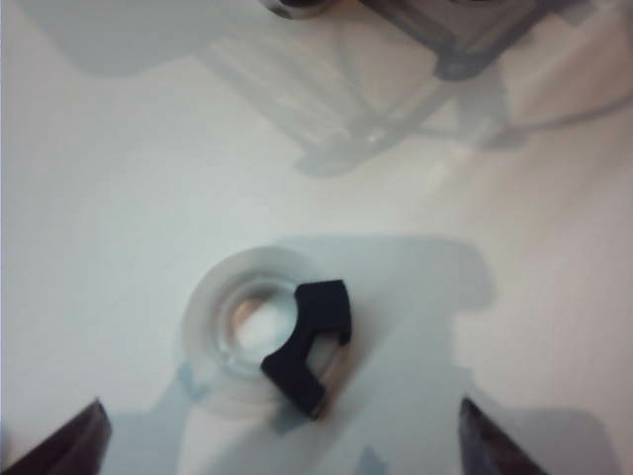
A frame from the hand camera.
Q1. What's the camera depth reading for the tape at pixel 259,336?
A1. Looking through the camera, the tape at pixel 259,336 is about 15.1 cm away.

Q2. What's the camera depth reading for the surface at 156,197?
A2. Looking through the camera, the surface at 156,197 is about 17.4 cm away.

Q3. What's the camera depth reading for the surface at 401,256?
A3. Looking through the camera, the surface at 401,256 is about 16.2 cm away.

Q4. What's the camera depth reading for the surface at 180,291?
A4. Looking through the camera, the surface at 180,291 is about 15.8 cm away.

